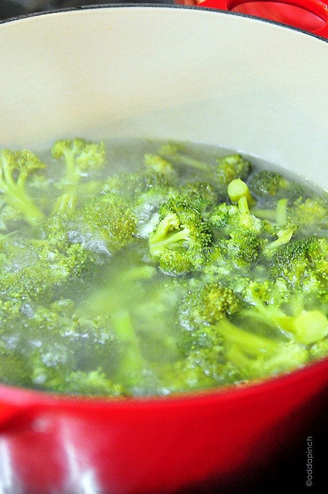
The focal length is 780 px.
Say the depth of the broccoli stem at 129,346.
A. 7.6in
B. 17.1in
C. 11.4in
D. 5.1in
B
